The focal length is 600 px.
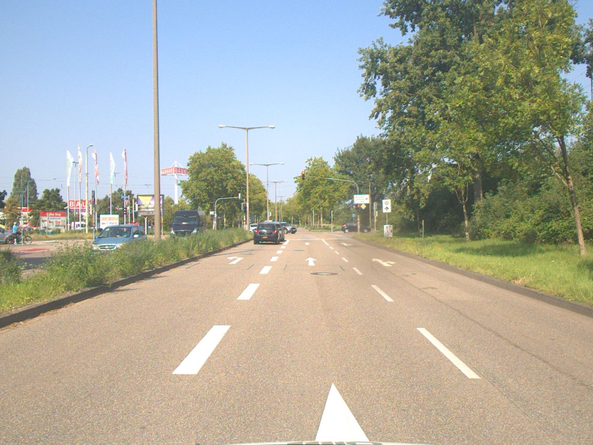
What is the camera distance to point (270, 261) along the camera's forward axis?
925 inches

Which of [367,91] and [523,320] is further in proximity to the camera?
[367,91]

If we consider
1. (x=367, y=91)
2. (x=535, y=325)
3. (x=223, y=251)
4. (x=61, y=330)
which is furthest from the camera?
(x=367, y=91)

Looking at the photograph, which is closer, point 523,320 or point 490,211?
point 523,320

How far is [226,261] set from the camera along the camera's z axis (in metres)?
22.9

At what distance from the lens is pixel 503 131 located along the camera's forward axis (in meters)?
19.0

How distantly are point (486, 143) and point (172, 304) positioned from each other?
12.7 m

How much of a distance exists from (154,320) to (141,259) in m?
6.46

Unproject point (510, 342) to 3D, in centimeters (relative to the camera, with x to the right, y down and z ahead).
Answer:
(277, 148, 773)

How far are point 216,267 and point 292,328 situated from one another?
11534mm

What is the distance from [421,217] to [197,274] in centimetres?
3910

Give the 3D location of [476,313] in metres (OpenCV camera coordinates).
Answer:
(3.05, 1.46, 10.12)

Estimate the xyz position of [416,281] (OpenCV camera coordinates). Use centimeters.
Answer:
(321, 150, 1591)

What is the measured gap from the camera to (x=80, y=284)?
39.0ft

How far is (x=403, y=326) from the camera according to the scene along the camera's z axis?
884 centimetres

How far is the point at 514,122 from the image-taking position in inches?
701

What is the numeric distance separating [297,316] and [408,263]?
13.4m

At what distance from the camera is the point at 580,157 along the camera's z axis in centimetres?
3172

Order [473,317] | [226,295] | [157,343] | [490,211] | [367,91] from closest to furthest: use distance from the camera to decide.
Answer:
[157,343]
[473,317]
[226,295]
[490,211]
[367,91]

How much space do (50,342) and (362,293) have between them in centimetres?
728

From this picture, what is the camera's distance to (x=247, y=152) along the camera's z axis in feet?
188

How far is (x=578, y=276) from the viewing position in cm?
1264

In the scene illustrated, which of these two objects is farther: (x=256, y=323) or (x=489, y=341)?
(x=256, y=323)
